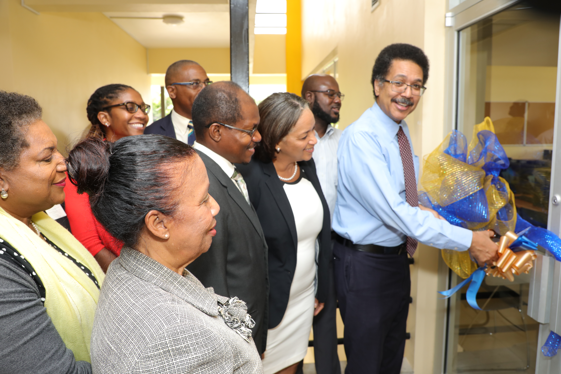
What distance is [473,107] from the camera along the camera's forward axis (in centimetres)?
214

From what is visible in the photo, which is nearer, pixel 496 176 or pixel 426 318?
pixel 496 176

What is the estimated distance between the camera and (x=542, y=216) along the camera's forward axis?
165cm

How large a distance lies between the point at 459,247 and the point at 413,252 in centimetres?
30

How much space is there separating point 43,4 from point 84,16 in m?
1.67

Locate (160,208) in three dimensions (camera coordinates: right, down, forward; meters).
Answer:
(-0.26, 0.05, 0.90)

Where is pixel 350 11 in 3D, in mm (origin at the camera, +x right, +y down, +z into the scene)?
(754, -1892, 4454)

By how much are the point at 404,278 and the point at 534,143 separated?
0.83m

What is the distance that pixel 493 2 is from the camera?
177cm

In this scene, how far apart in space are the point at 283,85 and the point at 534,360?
1137 cm

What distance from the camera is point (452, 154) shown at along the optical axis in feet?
5.94

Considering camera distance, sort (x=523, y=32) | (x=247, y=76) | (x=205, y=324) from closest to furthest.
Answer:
(x=205, y=324) < (x=523, y=32) < (x=247, y=76)

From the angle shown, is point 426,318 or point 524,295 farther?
point 426,318

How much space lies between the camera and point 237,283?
4.94 ft

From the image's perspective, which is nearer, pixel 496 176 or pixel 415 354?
pixel 496 176

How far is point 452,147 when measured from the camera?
1812 millimetres

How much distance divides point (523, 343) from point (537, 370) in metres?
0.17

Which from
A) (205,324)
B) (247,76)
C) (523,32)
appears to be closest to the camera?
(205,324)

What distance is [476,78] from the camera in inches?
83.4

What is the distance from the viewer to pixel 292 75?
995 cm

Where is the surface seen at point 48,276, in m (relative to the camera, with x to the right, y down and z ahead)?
(-0.55, 0.21, 0.98)

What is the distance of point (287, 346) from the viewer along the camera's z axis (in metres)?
1.97

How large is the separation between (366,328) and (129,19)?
20.4 ft
